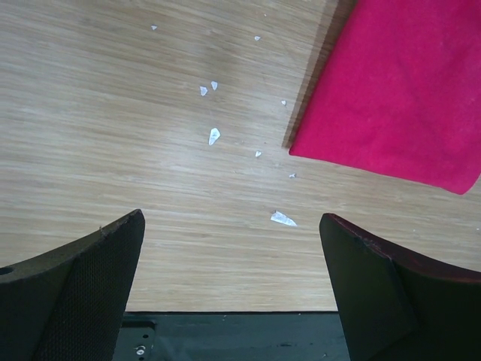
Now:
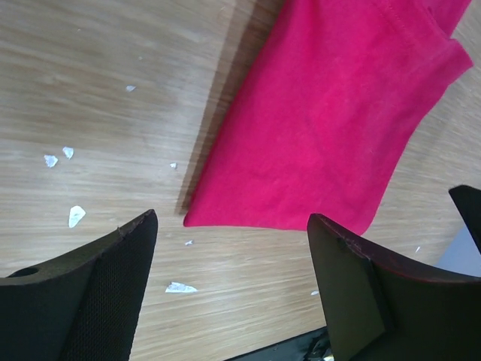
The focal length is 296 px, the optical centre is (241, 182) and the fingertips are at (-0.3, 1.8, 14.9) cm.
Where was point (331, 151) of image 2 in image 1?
[425, 96]
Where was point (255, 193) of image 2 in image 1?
[350, 128]
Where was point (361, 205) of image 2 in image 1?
[463, 159]
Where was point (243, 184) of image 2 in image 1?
[340, 118]
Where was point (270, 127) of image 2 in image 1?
[364, 66]
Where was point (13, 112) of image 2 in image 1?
[185, 54]
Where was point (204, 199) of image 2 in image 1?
[305, 136]
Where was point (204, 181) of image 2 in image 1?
[305, 119]
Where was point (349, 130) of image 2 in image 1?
[445, 76]
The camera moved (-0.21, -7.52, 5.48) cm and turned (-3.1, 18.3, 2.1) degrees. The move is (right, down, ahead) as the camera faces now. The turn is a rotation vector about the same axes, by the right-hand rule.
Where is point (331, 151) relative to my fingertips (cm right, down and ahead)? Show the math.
Same point in image 1: (425, 96)
Lens distortion: small
With the camera's turn undone = (425, 96) rotated by (3.1, -18.3, -2.1) degrees = (311, 86)
Disparity in y = 86 - 151 = -65 px
Pixels from centre = 86 - 182 = -96 px
Depth = (focal length * move down - pixels from centre * move ahead) / disparity = (296 * (-7.52) - (-96) * 5.48) / (-65) = (-2225.92 - (-526.08)) / (-65) = -1699.84 / (-65) = 26.2 cm
Right of the camera = (x - centre x) * depth / focal length = (331 - 241) * 26.2 / 296 = 8.0 cm
Down from the camera = (y - centre y) * depth / focal length = (151 - 182) * 26.2 / 296 = -2.7 cm
From the fingertips = (right, down, depth) - fingertips = (8.0, -2.7, 26.2) - (-0.3, 1.8, 14.9) = (8.3, -4.5, 11.3) cm
Between the fingers? no
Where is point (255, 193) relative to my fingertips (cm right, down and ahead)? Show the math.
Same point in image 1: (350, 128)
Lens distortion: small
With the camera's turn undone = (350, 128) rotated by (3.1, -18.3, -2.1) degrees = (249, 113)
Disparity in y = 113 - 193 = -80 px
Pixels from centre = 113 - 182 = -69 px
Depth = (focal length * move down - pixels from centre * move ahead) / disparity = (296 * (-7.52) - (-69) * 5.48) / (-80) = (-2225.92 - (-378.12)) / (-80) = -1847.8 / (-80) = 23.1 cm
Right of the camera = (x - centre x) * depth / focal length = (255 - 241) * 23.1 / 296 = 1.1 cm
Down from the camera = (y - centre y) * depth / focal length = (193 - 182) * 23.1 / 296 = 0.9 cm
From the fingertips = (right, down, depth) - fingertips = (1.1, 0.9, 23.1) - (-0.3, 1.8, 14.9) = (1.4, -0.9, 8.2) cm
Between the fingers? no
